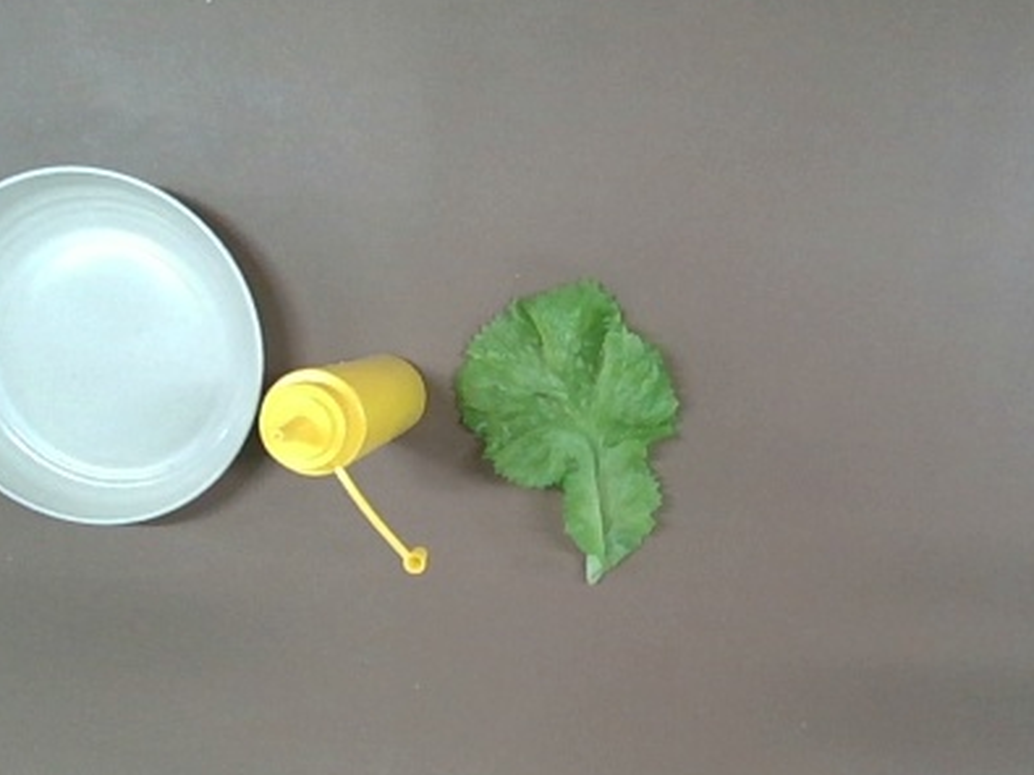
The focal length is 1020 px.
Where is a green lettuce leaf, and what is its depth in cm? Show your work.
Position in the image: (564, 396)
Opposite edges: (499, 317), (659, 508)
Apparent size = √((659 − 499)² + (508 − 317)²) = 249 px
True size ≈ 14.1 cm
Depth = focal length × true size ÷ apparent size = 1020 × 14.1 ÷ 249 = 57.8 cm
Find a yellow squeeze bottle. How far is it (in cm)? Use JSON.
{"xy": [333, 414], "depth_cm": 43.5}
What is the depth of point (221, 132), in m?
0.56
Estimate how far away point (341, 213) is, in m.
0.57
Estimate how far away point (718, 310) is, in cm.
57.4
